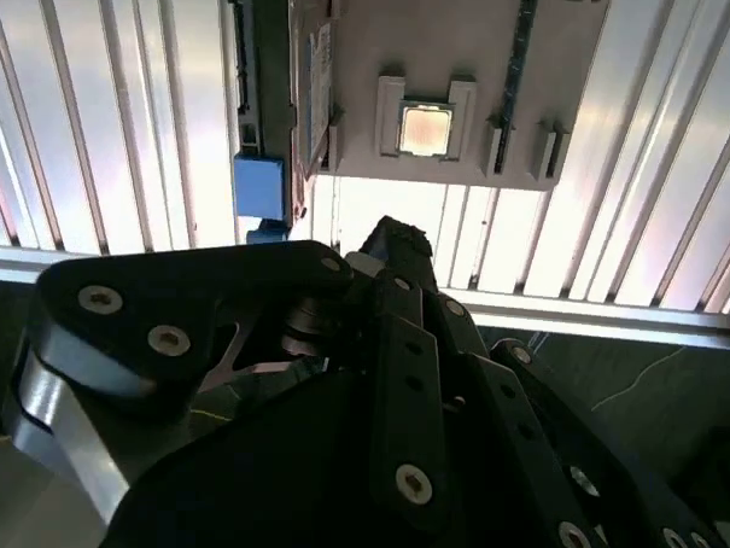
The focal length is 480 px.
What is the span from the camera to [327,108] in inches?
11.69

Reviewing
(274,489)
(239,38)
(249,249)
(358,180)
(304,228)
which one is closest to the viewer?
(274,489)

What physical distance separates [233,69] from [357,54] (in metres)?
0.088

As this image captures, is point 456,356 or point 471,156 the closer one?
point 456,356

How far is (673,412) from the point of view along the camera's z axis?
5.065ft

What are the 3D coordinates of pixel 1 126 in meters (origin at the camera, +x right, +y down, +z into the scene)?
(-0.275, -0.112, 0.359)

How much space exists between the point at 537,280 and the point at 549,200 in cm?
7.2

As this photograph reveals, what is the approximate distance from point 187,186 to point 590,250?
12.94 inches

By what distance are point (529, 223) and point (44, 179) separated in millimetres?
390

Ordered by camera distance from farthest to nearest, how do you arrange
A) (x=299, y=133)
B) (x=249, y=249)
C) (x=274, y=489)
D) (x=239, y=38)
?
(x=299, y=133)
(x=239, y=38)
(x=249, y=249)
(x=274, y=489)

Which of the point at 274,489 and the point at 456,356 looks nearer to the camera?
the point at 274,489

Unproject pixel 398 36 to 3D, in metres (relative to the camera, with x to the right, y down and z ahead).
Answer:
(0.022, -0.152, 0.306)

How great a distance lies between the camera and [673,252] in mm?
383

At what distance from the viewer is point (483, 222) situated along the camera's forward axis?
0.381m

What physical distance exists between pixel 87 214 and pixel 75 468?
379 millimetres

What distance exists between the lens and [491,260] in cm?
39.7

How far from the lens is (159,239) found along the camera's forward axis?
0.404 meters

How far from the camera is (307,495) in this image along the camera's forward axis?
65 mm

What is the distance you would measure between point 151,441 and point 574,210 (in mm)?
365

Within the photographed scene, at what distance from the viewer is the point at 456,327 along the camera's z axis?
0.402 ft

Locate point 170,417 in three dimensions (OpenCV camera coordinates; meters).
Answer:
(-0.030, 0.022, 0.074)

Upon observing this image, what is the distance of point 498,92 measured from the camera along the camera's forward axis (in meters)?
0.320

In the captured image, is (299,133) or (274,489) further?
(299,133)
